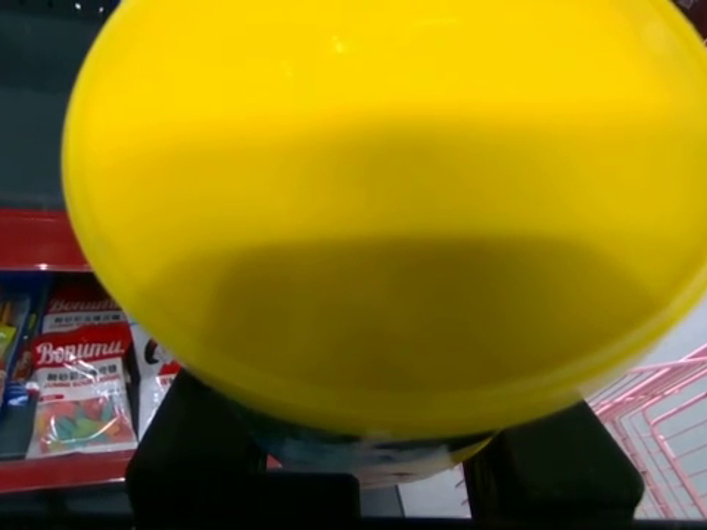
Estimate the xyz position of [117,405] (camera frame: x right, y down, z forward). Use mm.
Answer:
(-316, 188, 612)

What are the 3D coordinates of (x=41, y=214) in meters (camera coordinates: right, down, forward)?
(-0.196, -0.032, 0.284)

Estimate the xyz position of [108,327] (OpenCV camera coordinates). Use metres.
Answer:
(-0.348, 0.089, 0.651)

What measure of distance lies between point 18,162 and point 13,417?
42.9 cm

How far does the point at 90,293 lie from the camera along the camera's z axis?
69.7 cm

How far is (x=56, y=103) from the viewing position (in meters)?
0.367

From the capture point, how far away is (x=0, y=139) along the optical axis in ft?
1.058

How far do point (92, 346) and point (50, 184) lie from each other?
0.399 metres

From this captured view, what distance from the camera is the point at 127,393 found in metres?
0.629

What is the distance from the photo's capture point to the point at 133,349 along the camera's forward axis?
0.654 meters

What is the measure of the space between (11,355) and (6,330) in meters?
0.040

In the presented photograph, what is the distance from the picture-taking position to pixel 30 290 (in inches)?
26.49

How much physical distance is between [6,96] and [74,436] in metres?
0.425

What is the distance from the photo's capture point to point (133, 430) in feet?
1.992

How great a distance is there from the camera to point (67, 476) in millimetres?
569

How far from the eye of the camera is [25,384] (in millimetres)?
599

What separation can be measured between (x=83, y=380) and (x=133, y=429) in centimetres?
9.4

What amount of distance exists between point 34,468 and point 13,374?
0.128 meters
